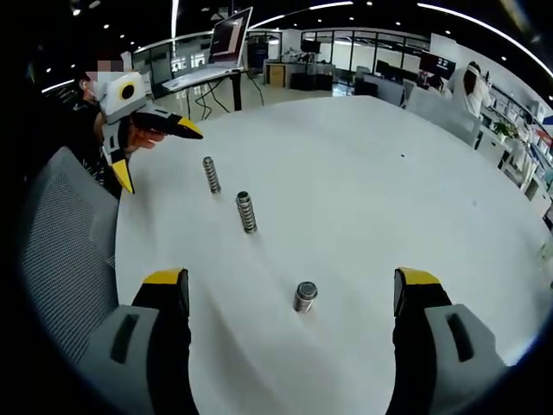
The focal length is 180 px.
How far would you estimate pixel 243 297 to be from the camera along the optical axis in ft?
0.527

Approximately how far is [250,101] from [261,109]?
8.440 feet

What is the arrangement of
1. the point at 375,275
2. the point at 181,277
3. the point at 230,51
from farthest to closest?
1. the point at 230,51
2. the point at 375,275
3. the point at 181,277

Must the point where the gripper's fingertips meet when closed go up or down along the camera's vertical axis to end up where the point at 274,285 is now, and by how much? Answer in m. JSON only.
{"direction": "down", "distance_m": 0.025}

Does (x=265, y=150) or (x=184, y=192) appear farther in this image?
(x=265, y=150)

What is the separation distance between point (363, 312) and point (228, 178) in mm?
290

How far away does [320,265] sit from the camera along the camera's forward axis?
191mm

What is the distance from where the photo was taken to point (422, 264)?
18.0cm

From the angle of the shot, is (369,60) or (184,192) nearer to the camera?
(184,192)

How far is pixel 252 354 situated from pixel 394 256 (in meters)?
0.195

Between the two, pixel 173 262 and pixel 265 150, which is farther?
pixel 265 150

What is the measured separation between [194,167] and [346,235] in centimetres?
31.4

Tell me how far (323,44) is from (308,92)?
6.638 ft

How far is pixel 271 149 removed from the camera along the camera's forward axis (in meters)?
0.406

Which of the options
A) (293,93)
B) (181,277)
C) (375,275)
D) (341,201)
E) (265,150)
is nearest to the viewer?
(181,277)

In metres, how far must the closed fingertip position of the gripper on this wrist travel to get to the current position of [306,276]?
0.062

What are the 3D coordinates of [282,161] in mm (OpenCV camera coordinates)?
(-4, -80, 368)

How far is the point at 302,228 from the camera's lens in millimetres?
233

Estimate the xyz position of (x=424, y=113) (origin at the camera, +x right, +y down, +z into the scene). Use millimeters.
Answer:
(940, -580, 854)

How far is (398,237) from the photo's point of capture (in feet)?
0.718

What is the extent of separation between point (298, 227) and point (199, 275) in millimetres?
136

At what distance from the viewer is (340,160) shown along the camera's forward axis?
1.244 feet

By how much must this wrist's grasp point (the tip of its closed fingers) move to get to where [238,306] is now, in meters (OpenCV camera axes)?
(-0.049, 0.041, 0.028)

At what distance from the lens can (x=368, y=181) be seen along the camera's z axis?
32.3 centimetres

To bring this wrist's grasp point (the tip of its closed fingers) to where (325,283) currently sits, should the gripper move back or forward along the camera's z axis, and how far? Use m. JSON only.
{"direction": "forward", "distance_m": 0.050}

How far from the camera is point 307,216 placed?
250 mm

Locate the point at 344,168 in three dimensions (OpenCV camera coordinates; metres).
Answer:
(0.122, -0.066, 0.356)
